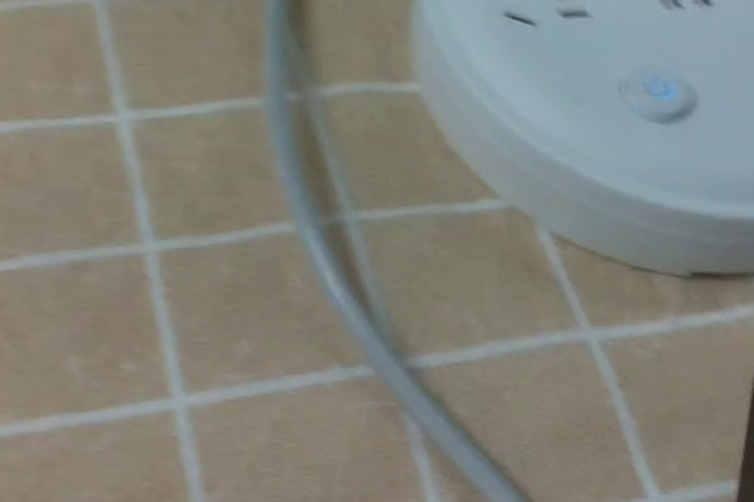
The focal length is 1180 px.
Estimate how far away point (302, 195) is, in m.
0.29
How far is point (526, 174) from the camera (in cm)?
28.8
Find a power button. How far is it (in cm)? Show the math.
Pixel: (656, 92)
Edges: (623, 96), (695, 96)
Span in the image = 695 - 623 = 72 px
Physical span ≈ 1.8 cm
Depth = focal length * physical span / span in the image = 1180 * 1.8 / 72 = 29.5 cm
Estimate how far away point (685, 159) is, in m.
0.28
